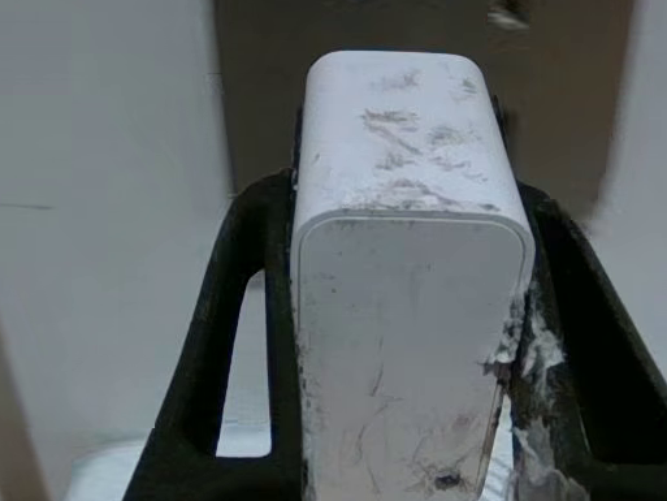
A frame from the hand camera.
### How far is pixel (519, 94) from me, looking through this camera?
18.8cm

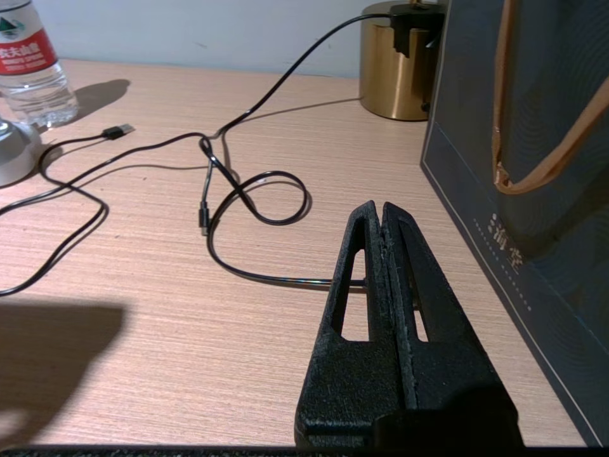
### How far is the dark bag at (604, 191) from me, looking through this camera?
17.7cm

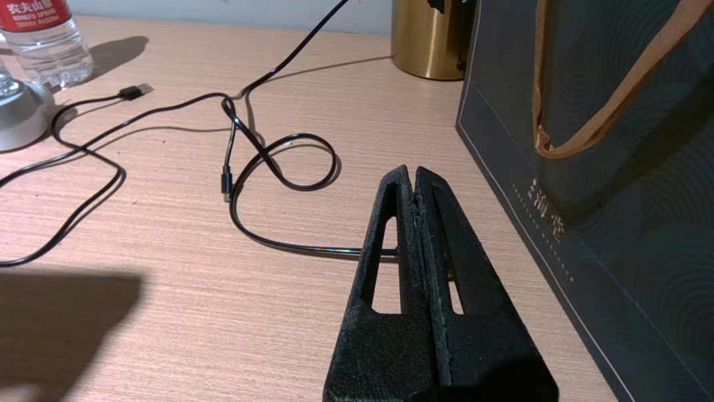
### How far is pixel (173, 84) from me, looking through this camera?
48.3cm

